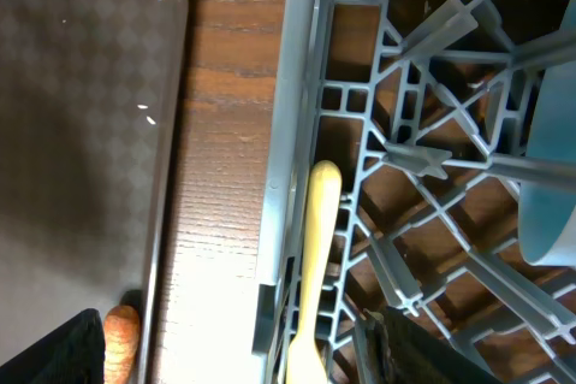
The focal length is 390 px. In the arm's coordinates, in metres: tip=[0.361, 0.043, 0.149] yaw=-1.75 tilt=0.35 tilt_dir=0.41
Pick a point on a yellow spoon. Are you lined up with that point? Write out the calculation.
Yellow spoon: at (304, 376)
Spot straight below the gripper: (262, 267)
Offset right in the image ≈ 0.017 m
Offset up in the image ≈ -0.095 m
Image right, in the arm's axes = (cos(yaw), sin(yaw)) = (cos(-1.75), sin(-1.75)) = (-0.178, -0.984)
Image up, in the arm's axes = (-sin(yaw), cos(yaw)) = (0.984, -0.178)
Move = offset right × image right + offset up × image up = 0.017 × (-0.178, -0.984) + (-0.095) × (0.984, -0.178) = (-0.097, 0.000) m
New position = tip + move = (0.361, 0.043) + (-0.097, 0.000) = (0.264, 0.043) m
Length of the move = √((-0.097)² + 0.000²) = 0.097 m
Lined up (within 0.02 m)? 0.097 ≥ 0.02, so no
